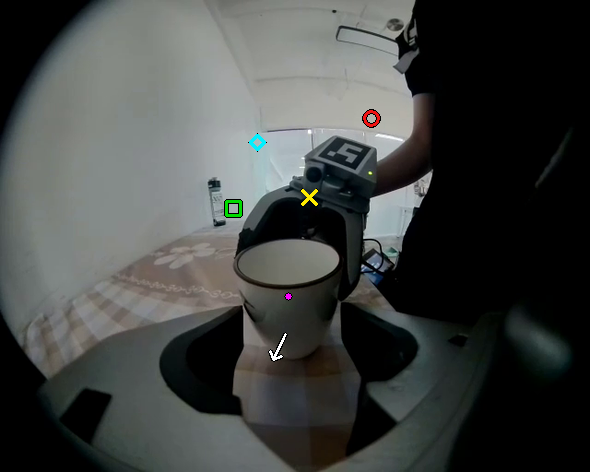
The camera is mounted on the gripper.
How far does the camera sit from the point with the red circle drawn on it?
From where the picture was taken, the point with the red circle drawn on it is about 2.030 m away.
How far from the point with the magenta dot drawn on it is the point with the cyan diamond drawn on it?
In the real scene, the point with the cyan diamond drawn on it and the point with the magenta dot drawn on it are separated by 2.118 m, point to point.
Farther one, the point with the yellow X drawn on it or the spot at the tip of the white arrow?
Looking at the point with the yellow X drawn on it and the spot at the tip of the white arrow, the one further back is the point with the yellow X drawn on it.
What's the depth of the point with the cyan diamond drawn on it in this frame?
The point with the cyan diamond drawn on it is at a depth of 1.661 m.
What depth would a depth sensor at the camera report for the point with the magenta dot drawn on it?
From where the picture was taken, the point with the magenta dot drawn on it is about 0.066 m away.
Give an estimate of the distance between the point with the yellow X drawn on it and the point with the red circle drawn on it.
The 3D distance between the point with the yellow X drawn on it and the point with the red circle drawn on it comes to 3.275 m.
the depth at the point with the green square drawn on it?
From where the picture was taken, the point with the green square drawn on it is about 1.027 m away.
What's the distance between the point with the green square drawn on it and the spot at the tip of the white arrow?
The distance from the point with the green square drawn on it to the spot at the tip of the white arrow is 1.083 m.
